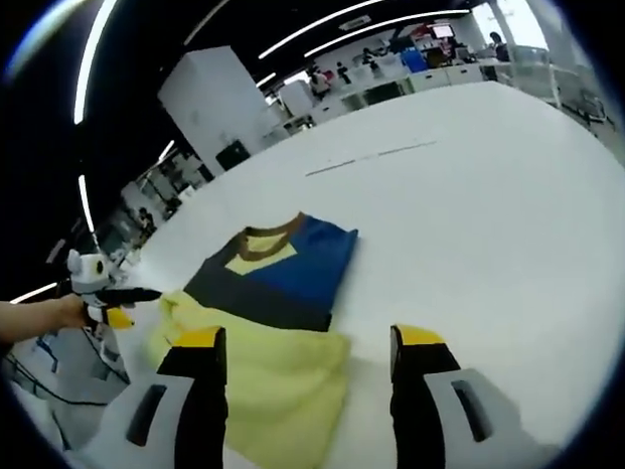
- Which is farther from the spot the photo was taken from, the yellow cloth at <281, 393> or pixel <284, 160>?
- Pixel <284, 160> is farther.
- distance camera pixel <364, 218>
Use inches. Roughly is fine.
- 10 in or so.
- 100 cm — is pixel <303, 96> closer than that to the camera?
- No
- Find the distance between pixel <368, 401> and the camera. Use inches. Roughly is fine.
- Approximately 4 in.
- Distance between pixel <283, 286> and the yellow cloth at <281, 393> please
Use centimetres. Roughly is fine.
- Straight line: 12 cm.
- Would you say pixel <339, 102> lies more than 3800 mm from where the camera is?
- No
